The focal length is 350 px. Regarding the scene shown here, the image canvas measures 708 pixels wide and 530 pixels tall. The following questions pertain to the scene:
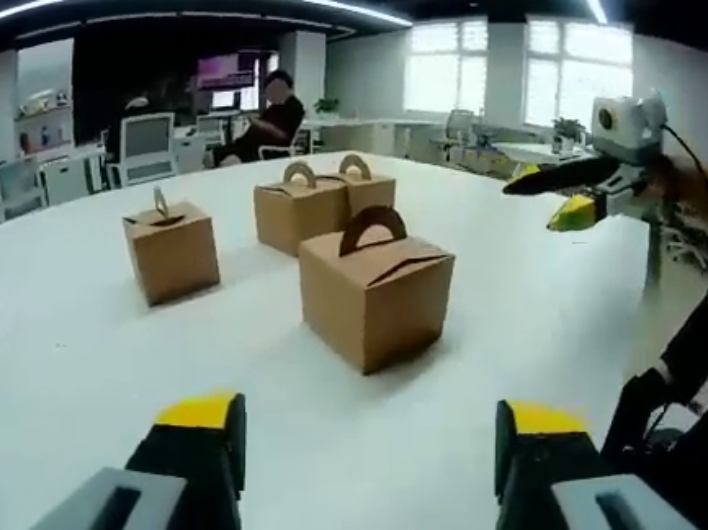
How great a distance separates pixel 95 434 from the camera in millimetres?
180

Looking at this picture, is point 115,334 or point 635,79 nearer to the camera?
point 115,334

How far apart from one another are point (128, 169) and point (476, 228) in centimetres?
248.1

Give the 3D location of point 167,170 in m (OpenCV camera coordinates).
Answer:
(-1.460, -0.708, 2.341)

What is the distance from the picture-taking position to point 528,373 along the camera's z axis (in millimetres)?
258

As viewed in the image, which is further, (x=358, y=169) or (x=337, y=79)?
(x=337, y=79)

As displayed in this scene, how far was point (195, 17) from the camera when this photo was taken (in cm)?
373.7

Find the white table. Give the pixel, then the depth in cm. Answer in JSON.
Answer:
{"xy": [92, 380], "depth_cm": 22.7}

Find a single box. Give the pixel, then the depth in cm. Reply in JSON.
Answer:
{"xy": [172, 249], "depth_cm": 33.5}

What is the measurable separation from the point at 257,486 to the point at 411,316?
0.171 m

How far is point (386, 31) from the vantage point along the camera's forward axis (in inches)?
194.12

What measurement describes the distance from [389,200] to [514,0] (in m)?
4.735

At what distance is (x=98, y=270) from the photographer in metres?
0.405

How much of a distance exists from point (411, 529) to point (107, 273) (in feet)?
1.540

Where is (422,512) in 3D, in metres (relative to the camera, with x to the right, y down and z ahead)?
(0.038, 0.143, 0.159)

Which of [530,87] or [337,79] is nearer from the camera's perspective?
[530,87]

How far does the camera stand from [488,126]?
437.8 centimetres

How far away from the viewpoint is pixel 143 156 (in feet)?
7.018

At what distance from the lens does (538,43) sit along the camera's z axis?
11.383 feet
